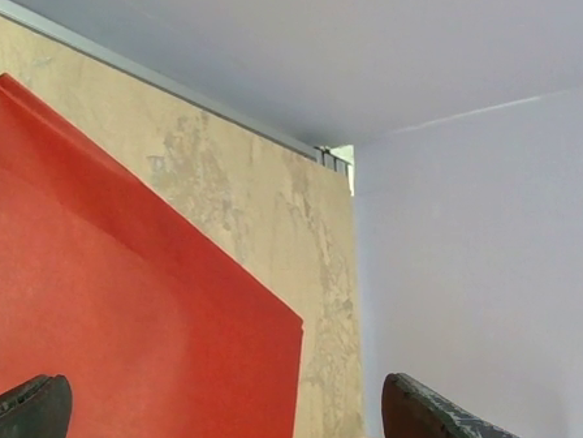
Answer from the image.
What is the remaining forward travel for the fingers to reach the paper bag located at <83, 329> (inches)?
Approx. 2.2 in

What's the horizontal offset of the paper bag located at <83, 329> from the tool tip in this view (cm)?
Left: 5.9 cm

